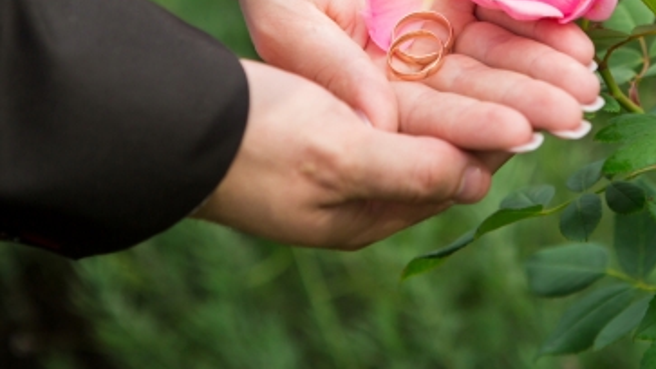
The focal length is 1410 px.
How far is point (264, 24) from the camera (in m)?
0.512
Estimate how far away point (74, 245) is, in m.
0.428
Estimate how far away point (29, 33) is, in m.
0.420
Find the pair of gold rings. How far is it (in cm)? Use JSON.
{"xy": [425, 60], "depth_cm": 50.7}
